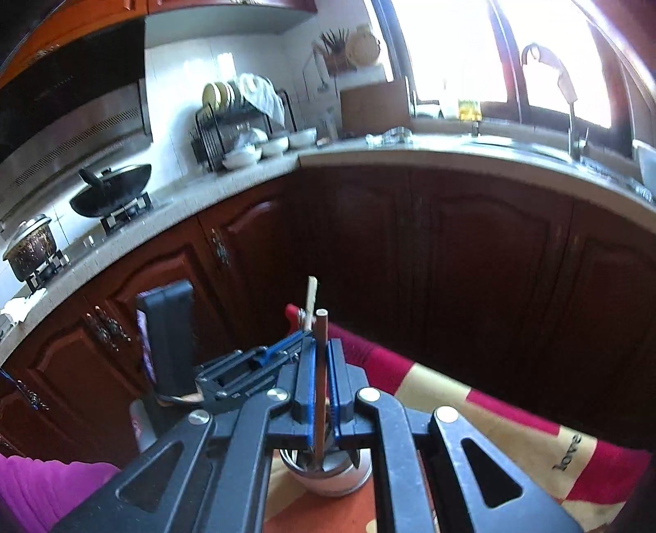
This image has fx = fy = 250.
nearer the camera? the spot at column 219, row 244 or the spot at column 336, row 283
Tell me briefly. -> The spot at column 219, row 244 is nearer.
What is the depth value of the spot at column 321, row 239? Tell me briefly. -> The camera is 93 cm from the spot at column 321, row 239.
So how far away from us is the spot at column 233, row 128 in this picture? Tell me briefly. -> 110 cm, roughly.
Estimate depth: the spot at column 135, row 361. Tell me briefly. -> Roughly 59 cm.
how far away is the spot at column 521, row 376 from the camera in this shot
Tell me briefly. -> The spot at column 521, row 376 sits about 54 cm away.
What is the depth value of the spot at column 365, row 151? Tell me briefly. -> About 59 cm.
